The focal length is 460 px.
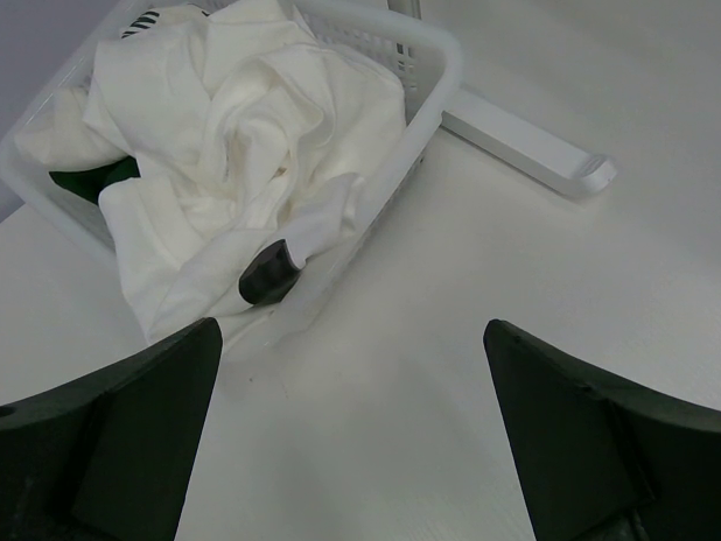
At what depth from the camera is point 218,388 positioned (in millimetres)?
373

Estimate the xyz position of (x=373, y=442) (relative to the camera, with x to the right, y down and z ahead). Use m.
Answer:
(0.010, 0.123, 0.323)

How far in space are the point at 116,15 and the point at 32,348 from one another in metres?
0.332

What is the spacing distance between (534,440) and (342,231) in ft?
0.526

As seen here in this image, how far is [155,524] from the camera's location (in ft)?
0.332

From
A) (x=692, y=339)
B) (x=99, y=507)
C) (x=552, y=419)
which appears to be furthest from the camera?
(x=692, y=339)

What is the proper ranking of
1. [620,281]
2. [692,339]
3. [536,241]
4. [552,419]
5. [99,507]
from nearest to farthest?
1. [99,507]
2. [552,419]
3. [692,339]
4. [620,281]
5. [536,241]

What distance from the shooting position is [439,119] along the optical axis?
287 mm

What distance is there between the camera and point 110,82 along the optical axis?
12.14 inches

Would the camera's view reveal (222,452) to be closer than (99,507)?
No

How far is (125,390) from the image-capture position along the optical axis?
89 millimetres

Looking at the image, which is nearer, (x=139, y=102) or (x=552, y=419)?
(x=552, y=419)

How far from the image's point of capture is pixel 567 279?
0.326 metres

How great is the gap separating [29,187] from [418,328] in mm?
339

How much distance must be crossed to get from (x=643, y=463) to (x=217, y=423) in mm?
346

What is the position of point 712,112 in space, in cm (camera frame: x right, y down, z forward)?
(26.6, -11.9, 34.0)

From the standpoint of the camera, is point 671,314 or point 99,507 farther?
point 671,314

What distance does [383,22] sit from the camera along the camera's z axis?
0.328m

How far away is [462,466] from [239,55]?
0.312 meters

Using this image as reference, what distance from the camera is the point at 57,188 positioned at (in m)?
0.401

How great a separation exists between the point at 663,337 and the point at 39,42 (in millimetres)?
584

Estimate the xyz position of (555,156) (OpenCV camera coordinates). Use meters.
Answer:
(0.147, -0.086, 0.340)

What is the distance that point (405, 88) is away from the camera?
13.79 inches
